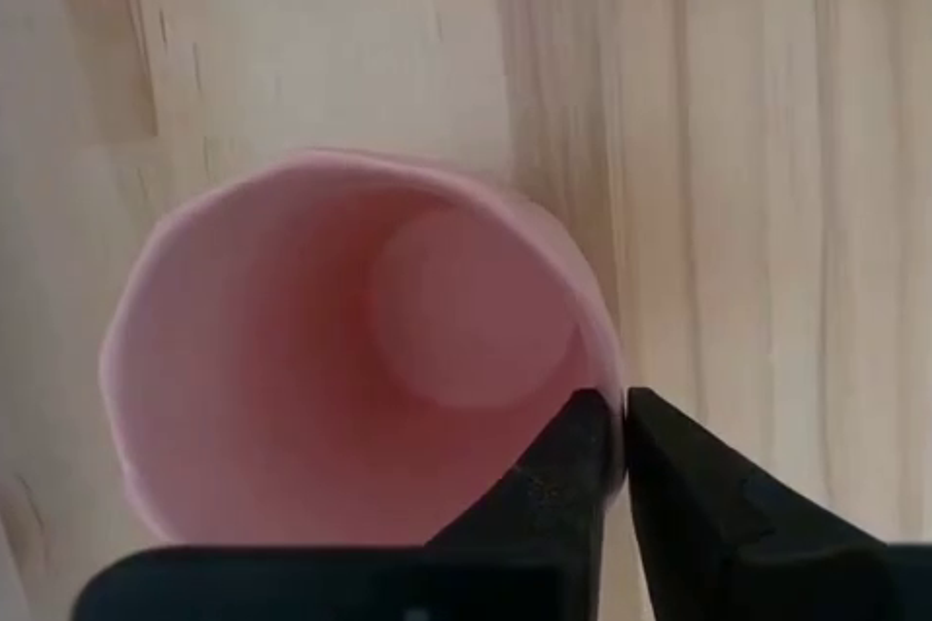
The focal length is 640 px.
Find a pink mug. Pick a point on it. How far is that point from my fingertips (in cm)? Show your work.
Where the fingertips would meet: at (622, 415), depth ≈ 10.9 cm
Pink mug: at (358, 335), depth ≈ 19.0 cm
Forward = object depth − fingertip depth = 19.0 − 10.9 = 8.1 cm
Right of the fingertips ≈ -7.1 cm
Down from the fingertips ≈ -1.0 cm
Total distance = √(forward² + right² + down²) = √(8.1² + (-7.1)² + (-1.0)²) = 10.8 cm
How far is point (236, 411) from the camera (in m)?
0.131
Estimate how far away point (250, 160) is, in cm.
19.7
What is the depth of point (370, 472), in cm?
15.7
